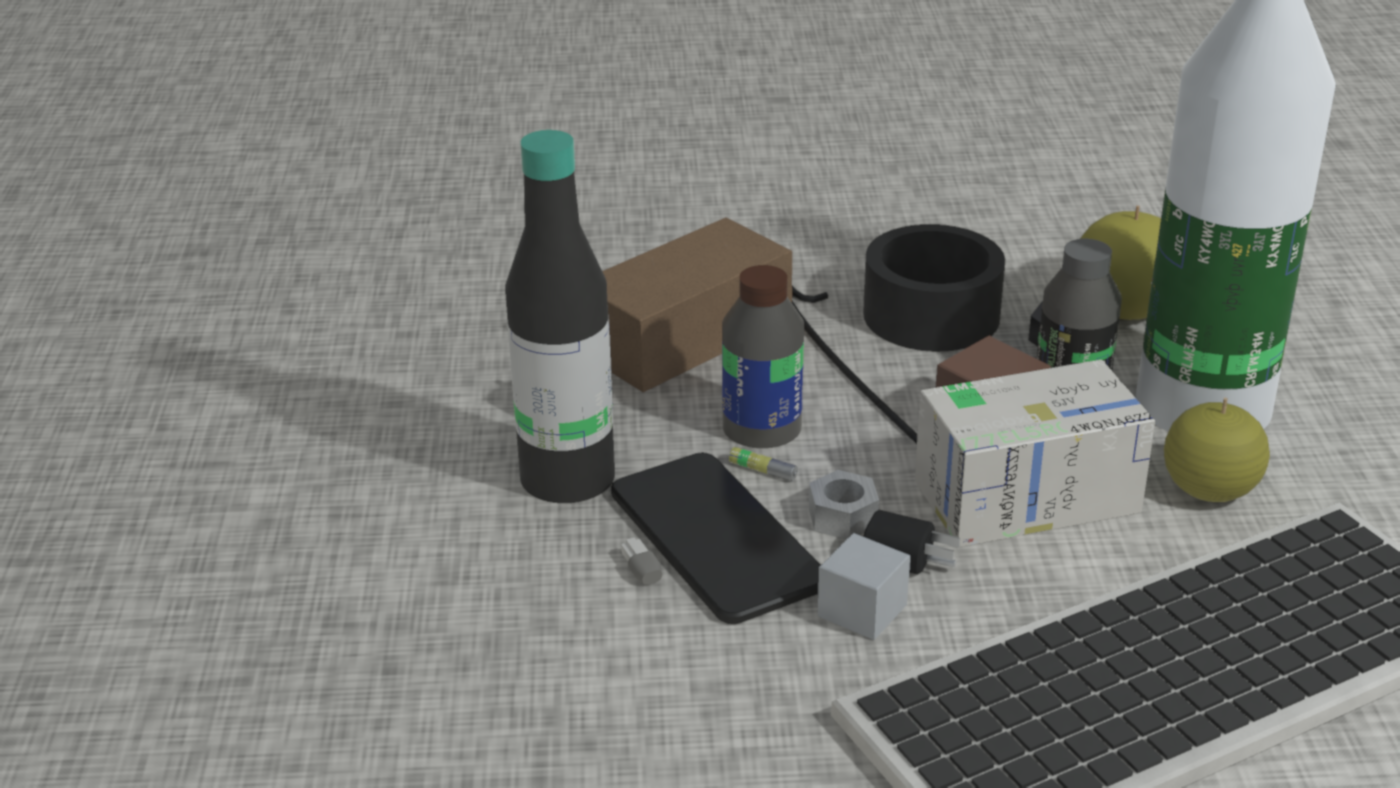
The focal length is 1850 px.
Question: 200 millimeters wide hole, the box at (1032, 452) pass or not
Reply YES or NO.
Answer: YES

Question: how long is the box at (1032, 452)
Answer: 145 millimeters

